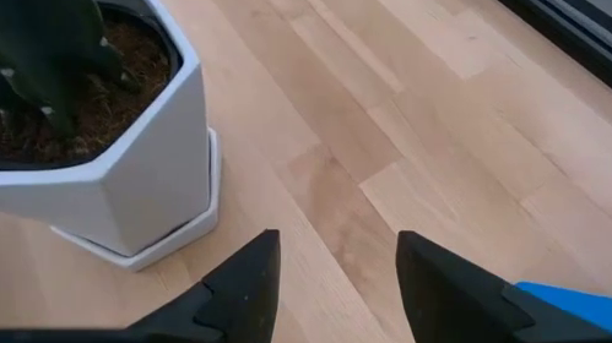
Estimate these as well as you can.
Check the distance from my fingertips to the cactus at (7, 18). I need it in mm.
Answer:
142 mm
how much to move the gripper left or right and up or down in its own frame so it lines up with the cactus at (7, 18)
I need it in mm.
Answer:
left: 117 mm / up: 59 mm
